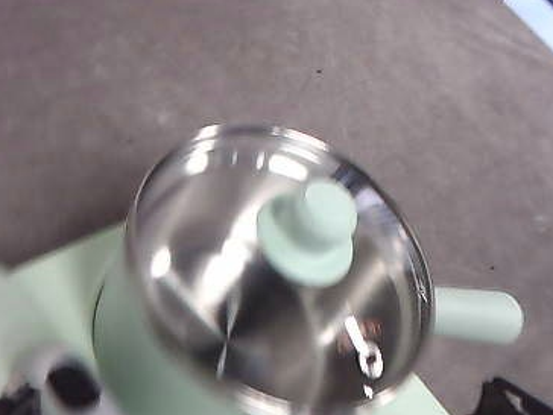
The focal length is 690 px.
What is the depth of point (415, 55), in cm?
74.3
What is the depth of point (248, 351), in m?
0.30
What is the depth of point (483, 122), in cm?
72.4
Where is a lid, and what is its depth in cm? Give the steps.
Location: (281, 271)
Edges: (165, 160), (393, 389)
Size in the image = sqrt((393 - 165)**2 + (389 - 160)**2) = 323 px
Real size ~ 15.3 cm
Distance = focal length * real size / size in the image = 690 * 15.3 / 323 = 32.7 cm
